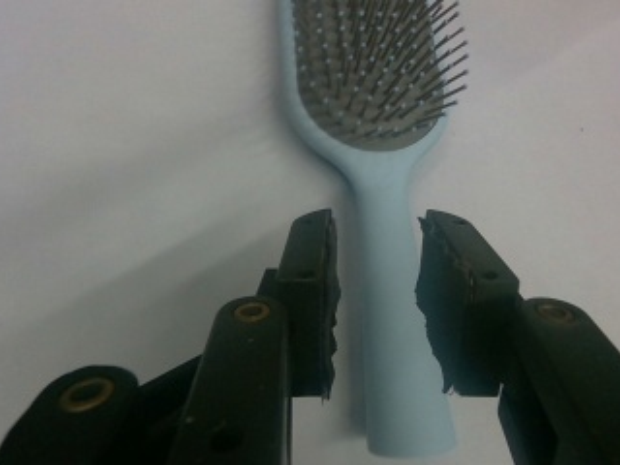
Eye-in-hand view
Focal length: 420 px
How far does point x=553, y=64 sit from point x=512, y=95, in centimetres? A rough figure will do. 3 centimetres
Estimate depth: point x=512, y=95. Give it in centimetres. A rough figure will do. 20 centimetres
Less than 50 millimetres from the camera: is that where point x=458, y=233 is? no
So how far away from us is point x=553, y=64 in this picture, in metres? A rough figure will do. 0.21 metres
